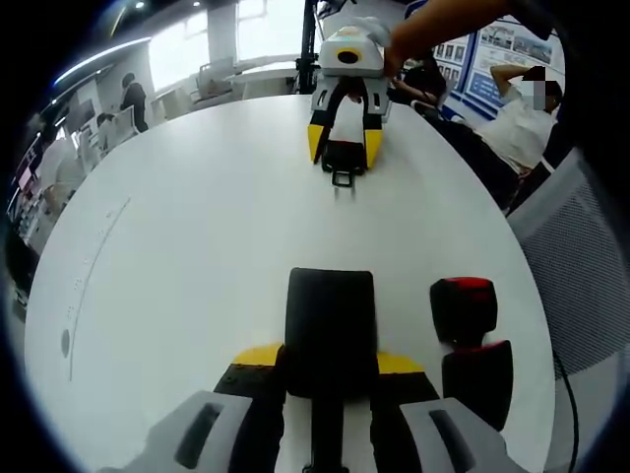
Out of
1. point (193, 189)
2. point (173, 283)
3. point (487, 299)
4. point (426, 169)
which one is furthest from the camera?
point (426, 169)

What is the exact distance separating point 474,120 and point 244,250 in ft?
7.49

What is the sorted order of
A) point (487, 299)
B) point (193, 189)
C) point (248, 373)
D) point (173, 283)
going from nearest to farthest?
point (248, 373) < point (487, 299) < point (173, 283) < point (193, 189)

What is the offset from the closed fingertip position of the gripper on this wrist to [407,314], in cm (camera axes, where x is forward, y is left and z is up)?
(3.0, -5.9, 1.3)

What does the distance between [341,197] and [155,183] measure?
0.924ft

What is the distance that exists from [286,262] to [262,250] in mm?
25

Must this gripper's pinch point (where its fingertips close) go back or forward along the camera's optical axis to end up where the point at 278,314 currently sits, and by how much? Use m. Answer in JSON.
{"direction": "forward", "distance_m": 0.026}

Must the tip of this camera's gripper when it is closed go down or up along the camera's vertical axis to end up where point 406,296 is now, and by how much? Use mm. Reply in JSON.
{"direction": "up", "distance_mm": 26}

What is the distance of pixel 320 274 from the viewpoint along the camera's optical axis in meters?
0.12

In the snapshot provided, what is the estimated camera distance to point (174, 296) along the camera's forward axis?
0.462 ft

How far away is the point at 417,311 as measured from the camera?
147mm

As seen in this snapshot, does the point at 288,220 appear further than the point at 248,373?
Yes

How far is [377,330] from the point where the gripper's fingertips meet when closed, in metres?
0.04

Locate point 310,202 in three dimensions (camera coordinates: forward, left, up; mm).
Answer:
(208, 14, 53)

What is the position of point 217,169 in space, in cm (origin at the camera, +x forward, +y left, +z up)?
(24.1, 14.6, 11.5)

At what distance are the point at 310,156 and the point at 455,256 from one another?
20.8 cm

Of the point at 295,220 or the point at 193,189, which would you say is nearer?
the point at 295,220

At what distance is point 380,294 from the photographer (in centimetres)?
15.5

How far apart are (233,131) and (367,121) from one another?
0.26 metres

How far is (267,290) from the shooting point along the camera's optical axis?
0.15 meters

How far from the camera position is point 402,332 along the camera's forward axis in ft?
0.45

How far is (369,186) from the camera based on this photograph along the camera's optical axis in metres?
0.23

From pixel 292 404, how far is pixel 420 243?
6.79 inches

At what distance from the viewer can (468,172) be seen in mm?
286

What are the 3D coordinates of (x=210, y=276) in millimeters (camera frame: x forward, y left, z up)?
(154, 94, -18)

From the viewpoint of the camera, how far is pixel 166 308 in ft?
0.44

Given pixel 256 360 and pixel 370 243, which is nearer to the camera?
pixel 256 360
